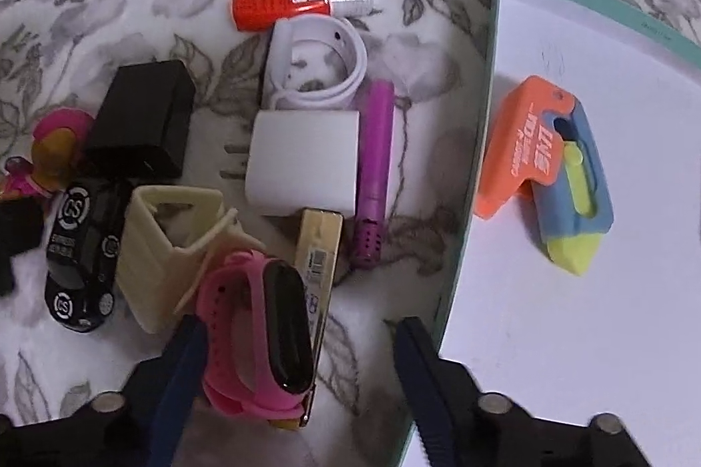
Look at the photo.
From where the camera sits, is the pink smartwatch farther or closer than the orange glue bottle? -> closer
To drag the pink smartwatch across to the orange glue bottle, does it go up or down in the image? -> up
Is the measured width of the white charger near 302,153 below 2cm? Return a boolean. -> False
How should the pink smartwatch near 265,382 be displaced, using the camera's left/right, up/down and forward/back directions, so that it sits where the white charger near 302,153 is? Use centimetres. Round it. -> 1 to the right / 7 up / 4 forward
